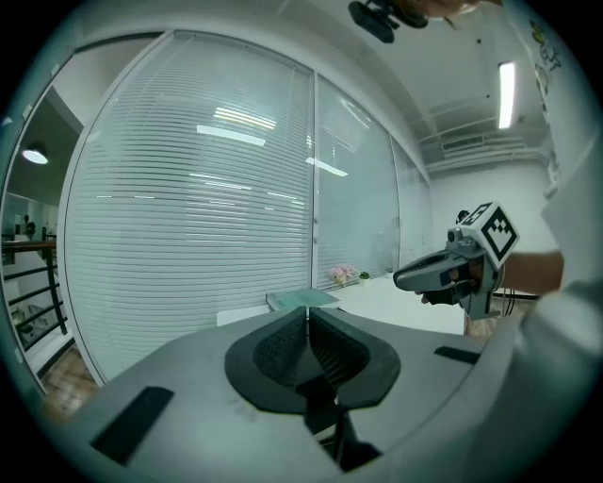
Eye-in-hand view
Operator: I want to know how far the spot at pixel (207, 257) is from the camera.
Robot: ~17.1 inches
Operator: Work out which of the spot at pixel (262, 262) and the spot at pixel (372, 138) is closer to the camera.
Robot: The spot at pixel (262, 262)
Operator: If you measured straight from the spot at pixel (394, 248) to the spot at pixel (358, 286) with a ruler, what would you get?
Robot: ~25.2 inches
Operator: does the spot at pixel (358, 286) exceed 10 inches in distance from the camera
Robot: Yes
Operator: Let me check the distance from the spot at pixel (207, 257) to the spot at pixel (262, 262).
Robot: ~7.9 inches
